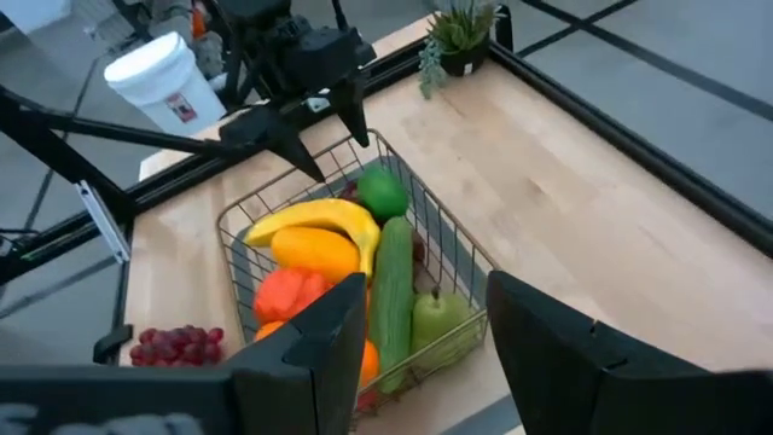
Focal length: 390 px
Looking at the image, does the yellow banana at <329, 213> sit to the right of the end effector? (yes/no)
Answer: no
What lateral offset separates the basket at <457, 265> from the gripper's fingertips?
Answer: right by 2.8 in
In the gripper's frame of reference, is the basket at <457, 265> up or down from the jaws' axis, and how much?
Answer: down by 6.3 in
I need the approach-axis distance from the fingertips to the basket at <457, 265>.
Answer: 12.7 in
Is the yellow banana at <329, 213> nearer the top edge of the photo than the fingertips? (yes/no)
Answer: yes
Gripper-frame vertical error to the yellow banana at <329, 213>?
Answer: down by 3.5 in
